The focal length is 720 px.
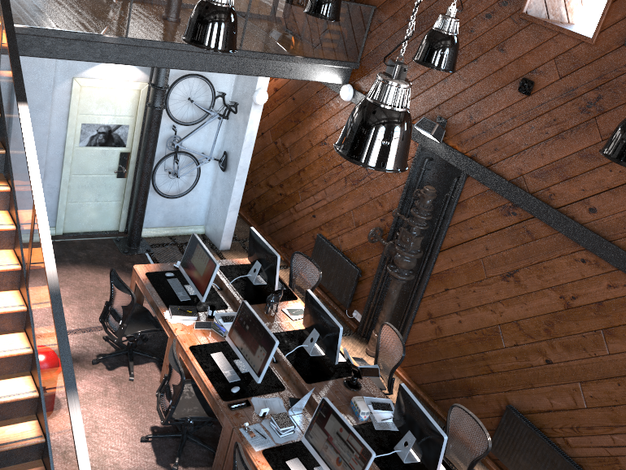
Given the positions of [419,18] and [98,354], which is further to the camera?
[419,18]

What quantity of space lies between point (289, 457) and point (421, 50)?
12.8 feet

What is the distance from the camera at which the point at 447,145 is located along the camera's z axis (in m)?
8.11

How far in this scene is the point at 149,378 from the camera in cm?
777

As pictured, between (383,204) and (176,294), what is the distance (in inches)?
113

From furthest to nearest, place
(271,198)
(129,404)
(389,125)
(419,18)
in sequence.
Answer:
(271,198) > (419,18) > (129,404) > (389,125)

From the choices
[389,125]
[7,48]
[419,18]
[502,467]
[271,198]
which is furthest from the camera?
[271,198]

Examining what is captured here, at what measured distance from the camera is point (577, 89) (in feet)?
22.3

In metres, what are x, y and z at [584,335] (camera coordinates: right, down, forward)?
(2.58, 0.95, 6.91)

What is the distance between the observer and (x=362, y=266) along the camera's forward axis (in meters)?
9.52

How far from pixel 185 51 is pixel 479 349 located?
465 centimetres

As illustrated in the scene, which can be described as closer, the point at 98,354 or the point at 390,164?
the point at 390,164

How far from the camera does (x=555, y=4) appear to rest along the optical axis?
7.44m

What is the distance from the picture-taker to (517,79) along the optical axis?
24.2 feet

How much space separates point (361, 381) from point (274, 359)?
929 mm

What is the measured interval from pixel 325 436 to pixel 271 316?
222 centimetres

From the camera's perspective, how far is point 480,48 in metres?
7.73

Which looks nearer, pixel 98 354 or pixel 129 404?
pixel 129 404

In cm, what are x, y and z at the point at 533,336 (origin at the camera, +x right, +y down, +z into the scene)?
(224, 103, 738)

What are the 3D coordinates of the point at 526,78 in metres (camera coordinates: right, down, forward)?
(2.14, -1.57, 7.24)

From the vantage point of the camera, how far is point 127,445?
269 inches

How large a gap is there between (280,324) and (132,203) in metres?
3.52

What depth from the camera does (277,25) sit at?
8.41 meters
